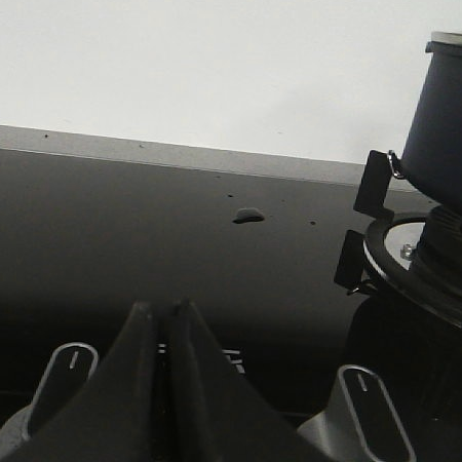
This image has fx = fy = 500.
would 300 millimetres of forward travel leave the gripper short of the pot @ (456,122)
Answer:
no
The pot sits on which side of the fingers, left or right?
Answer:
Confirmed: right.
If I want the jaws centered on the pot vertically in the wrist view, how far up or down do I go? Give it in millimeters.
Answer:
A correction of 11 millimetres up.
